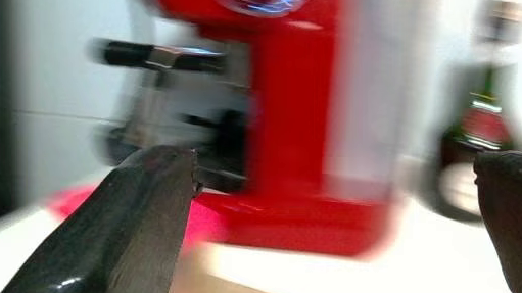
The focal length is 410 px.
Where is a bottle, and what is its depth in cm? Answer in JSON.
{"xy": [479, 130], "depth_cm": 43.8}
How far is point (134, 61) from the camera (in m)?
0.425
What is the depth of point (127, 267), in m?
0.062
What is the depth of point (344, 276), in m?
0.331
